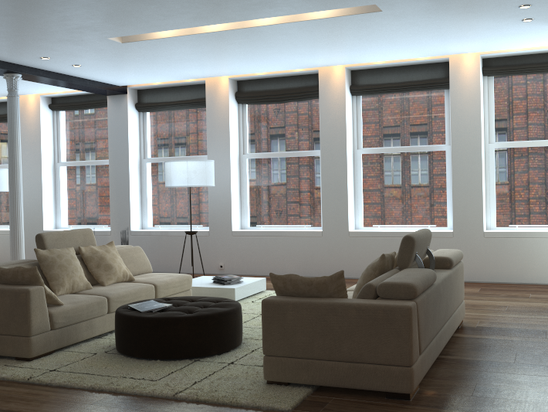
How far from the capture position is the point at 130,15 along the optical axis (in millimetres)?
6485

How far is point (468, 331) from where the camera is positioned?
6.14 metres

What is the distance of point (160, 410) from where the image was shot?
4146 millimetres

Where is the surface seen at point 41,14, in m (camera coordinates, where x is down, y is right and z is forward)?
(-1.79, -2.18, 6.38)

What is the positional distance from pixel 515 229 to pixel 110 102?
6.58 metres

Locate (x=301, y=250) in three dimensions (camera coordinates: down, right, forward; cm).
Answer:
(65, 40, 1002)

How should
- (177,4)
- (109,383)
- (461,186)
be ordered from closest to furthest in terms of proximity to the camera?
1. (109,383)
2. (177,4)
3. (461,186)

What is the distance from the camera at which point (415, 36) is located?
7.75 metres

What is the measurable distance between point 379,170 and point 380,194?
1.13ft

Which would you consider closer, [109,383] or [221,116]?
[109,383]

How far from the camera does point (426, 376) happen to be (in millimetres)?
4754

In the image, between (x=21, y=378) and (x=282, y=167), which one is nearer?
(x=21, y=378)

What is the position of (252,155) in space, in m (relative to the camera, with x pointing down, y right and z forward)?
(-0.78, -0.34, 10.63)

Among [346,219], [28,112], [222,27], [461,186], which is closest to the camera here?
[222,27]

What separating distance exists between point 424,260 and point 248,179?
512 centimetres

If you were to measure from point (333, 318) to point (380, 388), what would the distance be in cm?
51

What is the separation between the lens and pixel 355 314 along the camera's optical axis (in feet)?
14.1

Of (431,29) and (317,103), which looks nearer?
(431,29)

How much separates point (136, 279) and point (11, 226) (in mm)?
2727

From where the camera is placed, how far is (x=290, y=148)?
34.2ft

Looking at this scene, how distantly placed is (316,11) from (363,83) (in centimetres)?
348

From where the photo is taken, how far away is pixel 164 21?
266 inches

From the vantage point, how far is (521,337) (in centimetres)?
585
